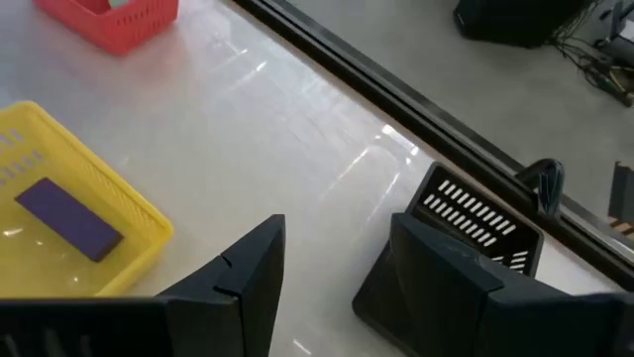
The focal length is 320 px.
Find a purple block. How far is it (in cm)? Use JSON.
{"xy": [75, 223], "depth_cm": 23.4}
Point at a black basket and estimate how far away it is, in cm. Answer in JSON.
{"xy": [450, 204], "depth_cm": 30.5}
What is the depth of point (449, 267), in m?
0.073
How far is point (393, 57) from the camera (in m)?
2.009
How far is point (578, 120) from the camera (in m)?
2.150
